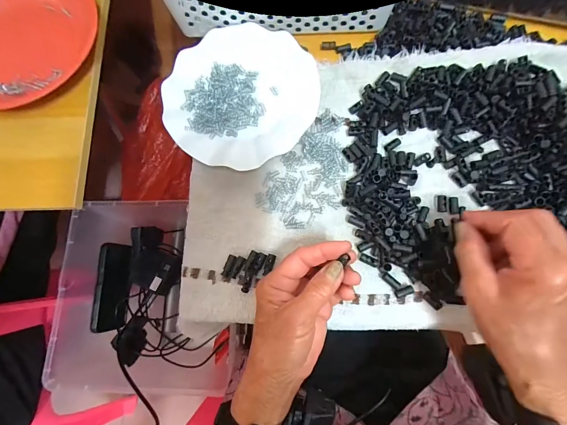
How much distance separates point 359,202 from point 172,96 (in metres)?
0.255

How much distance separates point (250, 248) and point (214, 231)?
4.6 centimetres

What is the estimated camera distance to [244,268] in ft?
1.025

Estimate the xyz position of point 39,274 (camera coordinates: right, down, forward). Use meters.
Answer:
(-0.419, 0.106, 0.497)

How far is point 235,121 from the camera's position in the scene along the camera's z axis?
13.81 inches

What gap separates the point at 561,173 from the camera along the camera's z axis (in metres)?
0.298

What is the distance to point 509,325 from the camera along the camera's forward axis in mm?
208

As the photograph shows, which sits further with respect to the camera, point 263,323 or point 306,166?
point 306,166

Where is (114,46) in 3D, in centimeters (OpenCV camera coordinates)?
(-40.0, -39.3, 68.5)

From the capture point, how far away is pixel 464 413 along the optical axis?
34.2 centimetres

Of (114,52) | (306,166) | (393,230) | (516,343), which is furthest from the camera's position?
(114,52)

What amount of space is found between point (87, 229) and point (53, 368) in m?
0.227

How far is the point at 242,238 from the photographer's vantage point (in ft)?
1.068

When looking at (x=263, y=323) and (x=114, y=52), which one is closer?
(x=263, y=323)

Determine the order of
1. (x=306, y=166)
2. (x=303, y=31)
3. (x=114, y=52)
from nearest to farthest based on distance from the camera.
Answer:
(x=306, y=166) < (x=303, y=31) < (x=114, y=52)

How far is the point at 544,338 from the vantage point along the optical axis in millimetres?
198

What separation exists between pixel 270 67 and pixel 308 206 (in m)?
0.186

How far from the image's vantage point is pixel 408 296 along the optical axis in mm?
300

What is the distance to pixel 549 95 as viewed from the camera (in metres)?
0.299

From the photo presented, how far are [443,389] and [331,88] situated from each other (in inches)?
15.59

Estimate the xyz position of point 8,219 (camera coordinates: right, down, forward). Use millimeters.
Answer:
(-416, 11, 436)

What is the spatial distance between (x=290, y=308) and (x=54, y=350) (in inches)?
17.88

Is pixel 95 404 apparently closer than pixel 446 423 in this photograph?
No
